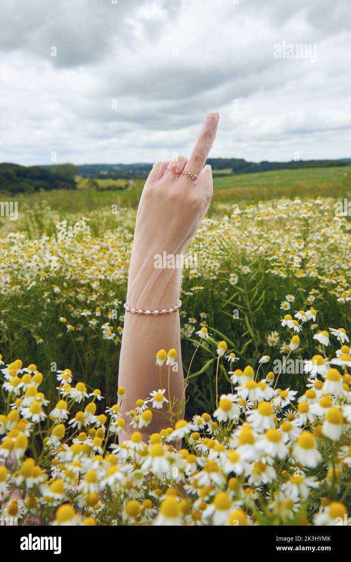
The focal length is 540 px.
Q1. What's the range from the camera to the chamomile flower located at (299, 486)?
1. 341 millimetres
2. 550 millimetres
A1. 1

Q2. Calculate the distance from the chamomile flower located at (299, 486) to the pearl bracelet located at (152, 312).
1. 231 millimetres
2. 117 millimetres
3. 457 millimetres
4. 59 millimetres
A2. 1

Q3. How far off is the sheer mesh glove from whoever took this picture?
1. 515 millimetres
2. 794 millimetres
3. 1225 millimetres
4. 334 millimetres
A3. 1

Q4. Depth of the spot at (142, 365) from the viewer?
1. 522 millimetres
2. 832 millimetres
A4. 1

